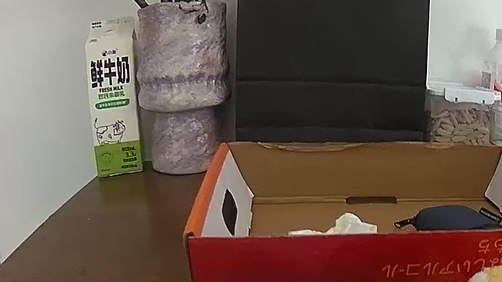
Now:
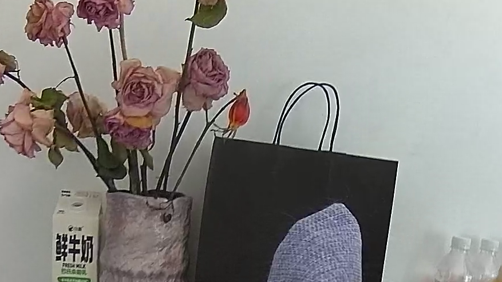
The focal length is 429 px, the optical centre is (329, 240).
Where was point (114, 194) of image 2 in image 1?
[145, 9]
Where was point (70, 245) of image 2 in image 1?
[105, 69]
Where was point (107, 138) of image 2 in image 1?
out of view
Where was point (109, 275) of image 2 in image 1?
[147, 87]
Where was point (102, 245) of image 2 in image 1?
[138, 63]
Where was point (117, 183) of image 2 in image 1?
out of view
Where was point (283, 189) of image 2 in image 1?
out of view
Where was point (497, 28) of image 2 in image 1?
out of view
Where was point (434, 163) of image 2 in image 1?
out of view
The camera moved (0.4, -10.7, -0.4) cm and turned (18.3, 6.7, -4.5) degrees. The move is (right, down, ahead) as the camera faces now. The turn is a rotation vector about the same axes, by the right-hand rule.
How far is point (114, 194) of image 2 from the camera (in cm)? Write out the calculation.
Same point in image 1: (145, 9)
Lens distortion: too large to triangulate
Estimated depth: about 51.5 cm
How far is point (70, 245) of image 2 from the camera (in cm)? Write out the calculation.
Same point in image 1: (105, 69)
Lens distortion: too large to triangulate
Estimated depth: about 52.7 cm
